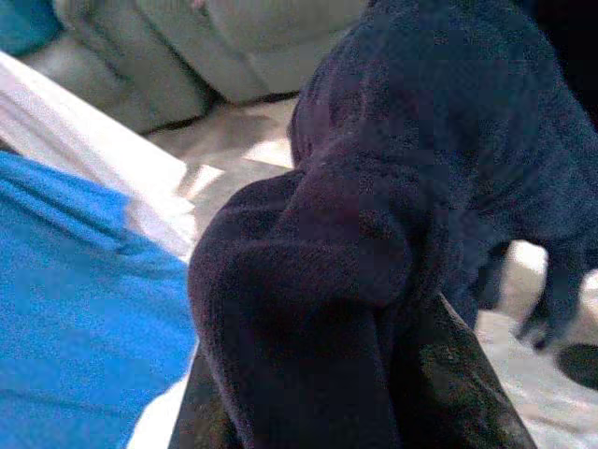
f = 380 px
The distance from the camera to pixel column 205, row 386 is 5.9 cm.
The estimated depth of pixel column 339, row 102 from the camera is 8.8 cm.
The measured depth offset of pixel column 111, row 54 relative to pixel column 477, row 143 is 96.2 cm.
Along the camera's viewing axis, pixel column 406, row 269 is 6.1 cm out.
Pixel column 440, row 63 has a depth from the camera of 8.0 cm.
